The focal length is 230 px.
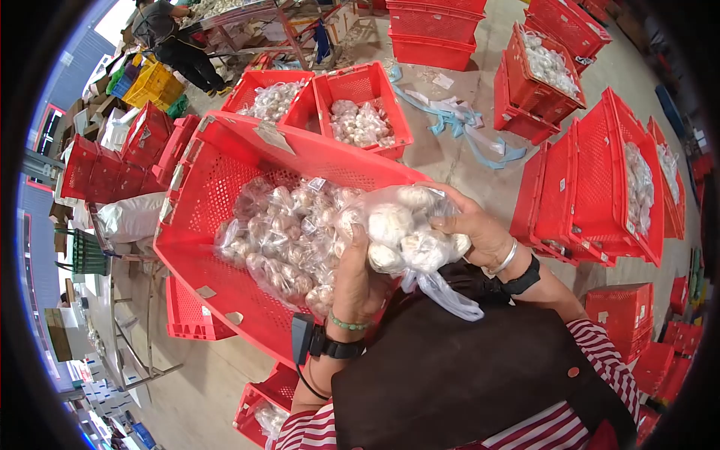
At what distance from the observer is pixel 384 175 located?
418 mm

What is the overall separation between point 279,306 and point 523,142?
1.65m

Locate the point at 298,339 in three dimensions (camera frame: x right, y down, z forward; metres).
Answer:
(-0.091, 0.146, 0.262)

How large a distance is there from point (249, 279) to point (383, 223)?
0.55m

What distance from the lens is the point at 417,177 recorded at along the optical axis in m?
0.38

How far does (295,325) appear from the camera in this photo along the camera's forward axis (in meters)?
0.27

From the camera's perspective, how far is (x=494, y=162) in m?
1.25

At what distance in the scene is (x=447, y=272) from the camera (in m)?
0.58

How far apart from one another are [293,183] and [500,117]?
4.270ft

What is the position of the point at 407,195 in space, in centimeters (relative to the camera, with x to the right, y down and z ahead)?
(4.8, -3.9, 27.9)

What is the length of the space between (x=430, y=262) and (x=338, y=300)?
12.2 centimetres

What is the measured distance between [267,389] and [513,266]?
943 mm

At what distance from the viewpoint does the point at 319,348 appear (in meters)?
0.27

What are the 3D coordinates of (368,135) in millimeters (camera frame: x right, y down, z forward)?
(3, -504, 1206)

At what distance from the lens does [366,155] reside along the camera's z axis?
393mm

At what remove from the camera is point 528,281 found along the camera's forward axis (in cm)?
24.7

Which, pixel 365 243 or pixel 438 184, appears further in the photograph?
pixel 438 184

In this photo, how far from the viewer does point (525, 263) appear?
0.25 m

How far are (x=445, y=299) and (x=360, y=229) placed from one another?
0.13 m

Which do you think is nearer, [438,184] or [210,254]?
[438,184]
